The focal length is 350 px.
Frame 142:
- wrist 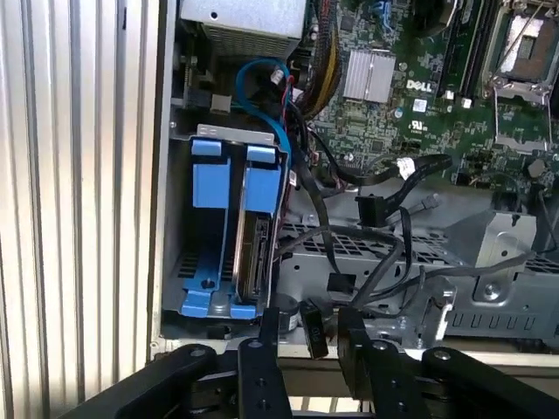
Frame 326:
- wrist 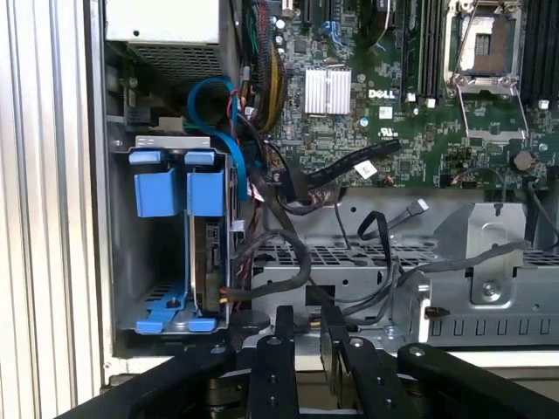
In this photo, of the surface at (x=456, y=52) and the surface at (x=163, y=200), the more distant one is the surface at (x=456, y=52).
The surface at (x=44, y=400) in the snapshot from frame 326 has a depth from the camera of 37.7 centimetres.
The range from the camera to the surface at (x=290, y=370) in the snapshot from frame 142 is 22.9 centimetres.
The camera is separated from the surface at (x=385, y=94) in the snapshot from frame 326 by 33.9 centimetres.
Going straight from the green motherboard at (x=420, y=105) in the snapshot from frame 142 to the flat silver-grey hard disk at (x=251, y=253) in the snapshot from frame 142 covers 23.5 centimetres.
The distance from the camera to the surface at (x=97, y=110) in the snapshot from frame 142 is 17.9 centimetres.
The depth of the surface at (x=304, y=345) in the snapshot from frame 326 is 24.4 centimetres.
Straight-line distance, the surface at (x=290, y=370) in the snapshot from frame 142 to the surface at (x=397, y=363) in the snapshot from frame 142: 14.5 centimetres.
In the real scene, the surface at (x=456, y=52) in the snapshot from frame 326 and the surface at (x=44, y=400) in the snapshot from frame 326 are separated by 56.9 centimetres, point to point.
